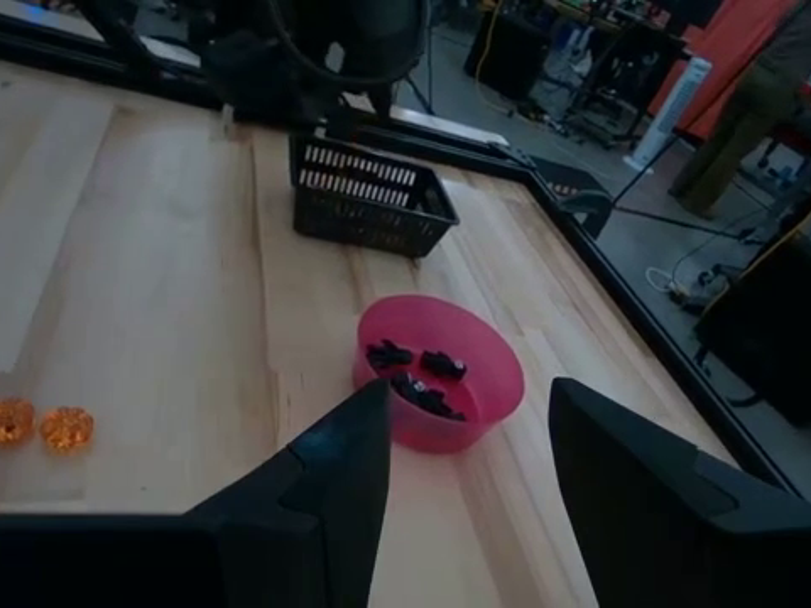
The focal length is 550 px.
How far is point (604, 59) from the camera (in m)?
4.359
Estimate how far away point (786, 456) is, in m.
1.978
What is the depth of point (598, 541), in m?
0.083
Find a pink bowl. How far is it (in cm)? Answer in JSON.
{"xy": [419, 321], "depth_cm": 41.4}
